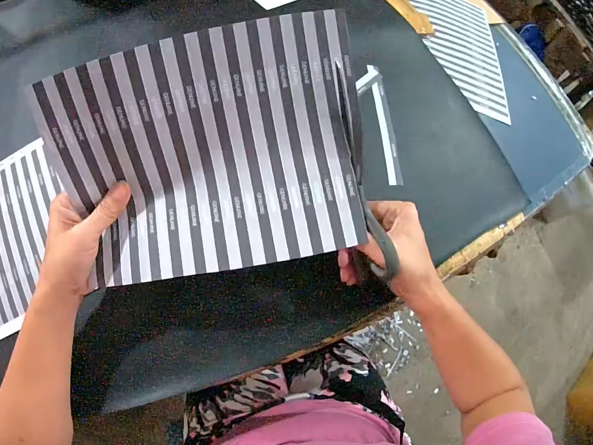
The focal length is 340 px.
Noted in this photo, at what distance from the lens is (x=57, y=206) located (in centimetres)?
23.4

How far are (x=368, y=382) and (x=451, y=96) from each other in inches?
18.25

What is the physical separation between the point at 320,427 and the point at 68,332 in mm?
321

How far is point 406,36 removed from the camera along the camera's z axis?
484 mm

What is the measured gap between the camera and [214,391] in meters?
0.468

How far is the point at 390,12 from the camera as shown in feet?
1.629

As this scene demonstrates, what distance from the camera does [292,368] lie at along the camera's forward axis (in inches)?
21.28

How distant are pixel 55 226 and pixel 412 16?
24.16 inches

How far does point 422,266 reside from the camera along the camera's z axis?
0.946 feet

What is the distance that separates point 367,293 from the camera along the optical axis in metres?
0.336

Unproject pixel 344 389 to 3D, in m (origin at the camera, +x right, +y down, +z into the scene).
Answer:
(0.081, 0.268, 0.495)

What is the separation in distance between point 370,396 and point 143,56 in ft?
1.782

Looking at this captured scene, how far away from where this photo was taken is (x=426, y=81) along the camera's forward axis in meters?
0.451

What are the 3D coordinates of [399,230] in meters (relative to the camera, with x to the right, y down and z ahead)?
(0.090, 0.009, 0.290)

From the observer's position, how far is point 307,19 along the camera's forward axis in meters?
0.228

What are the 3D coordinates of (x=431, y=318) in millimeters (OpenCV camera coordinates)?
(131, 95, 302)
